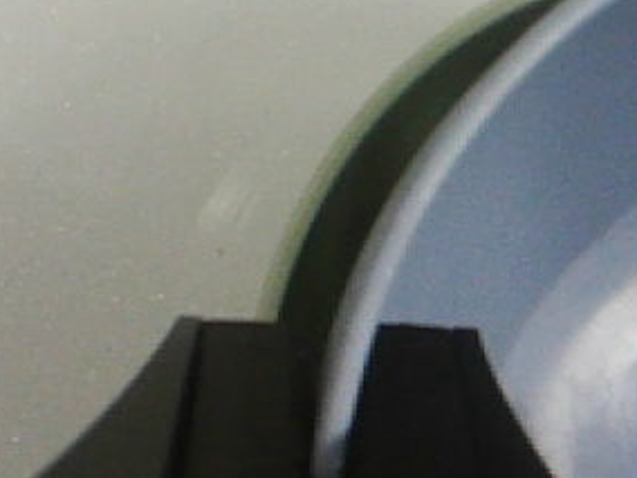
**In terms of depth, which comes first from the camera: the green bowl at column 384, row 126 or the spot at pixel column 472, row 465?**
The spot at pixel column 472, row 465

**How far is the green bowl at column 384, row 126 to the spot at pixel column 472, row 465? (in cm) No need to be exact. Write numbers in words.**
Nine centimetres

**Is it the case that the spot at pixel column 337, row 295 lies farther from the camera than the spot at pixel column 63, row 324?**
Nope

